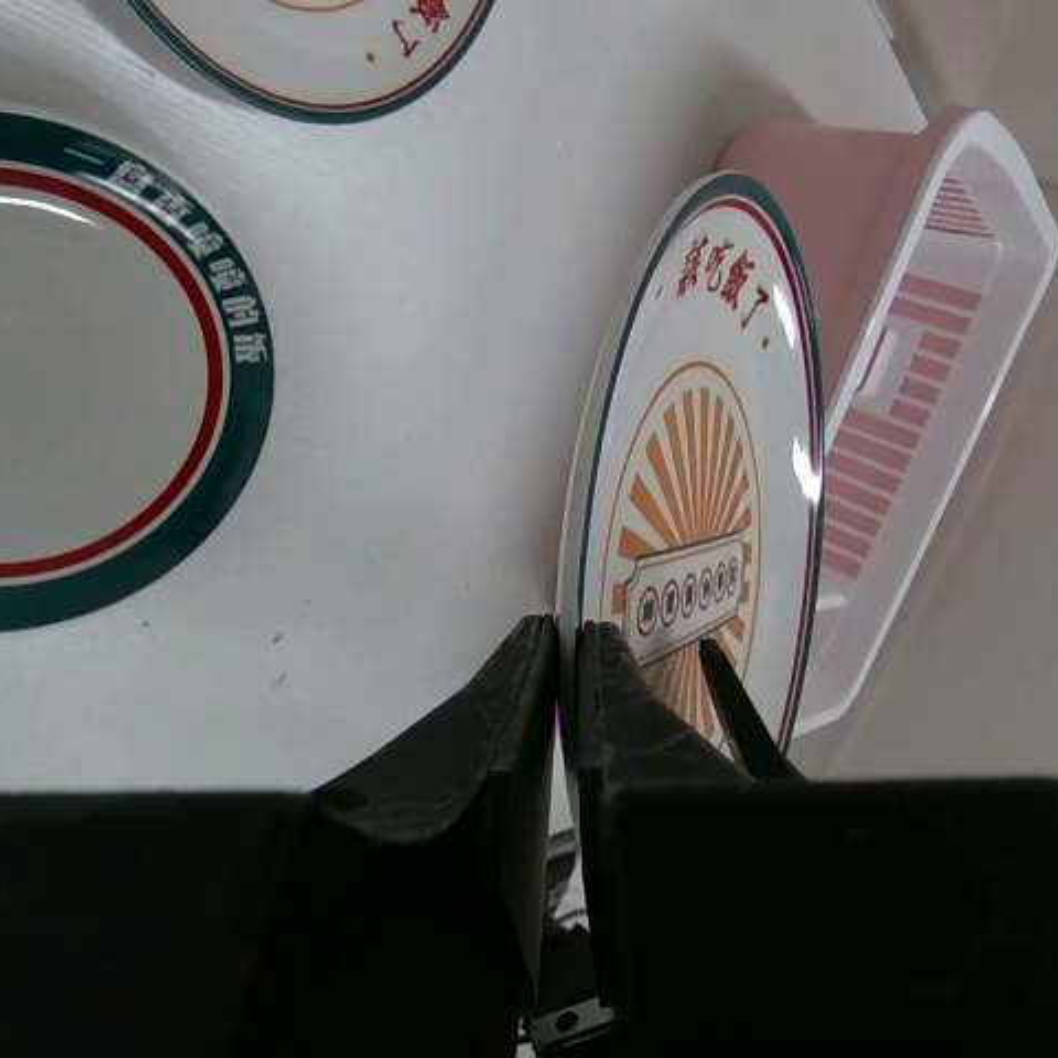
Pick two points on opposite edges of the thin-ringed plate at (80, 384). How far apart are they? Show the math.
Real size ≈ 17.1 cm
Opposite edges: (80, 131), (80, 613)
Apparent size = 613 - 131 = 482 px
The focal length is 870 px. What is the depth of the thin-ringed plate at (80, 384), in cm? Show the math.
Distance from the camera = focal length · real size / apparent size = 870 · 17.1 / 482 = 30.9 cm
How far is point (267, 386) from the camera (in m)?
0.35
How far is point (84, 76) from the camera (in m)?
0.27
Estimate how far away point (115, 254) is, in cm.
29.4
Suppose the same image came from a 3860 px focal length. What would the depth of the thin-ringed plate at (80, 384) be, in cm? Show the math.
Distance from the camera = focal length · real size / apparent size = 3860 · 17.1 / 482 = 136.9 cm
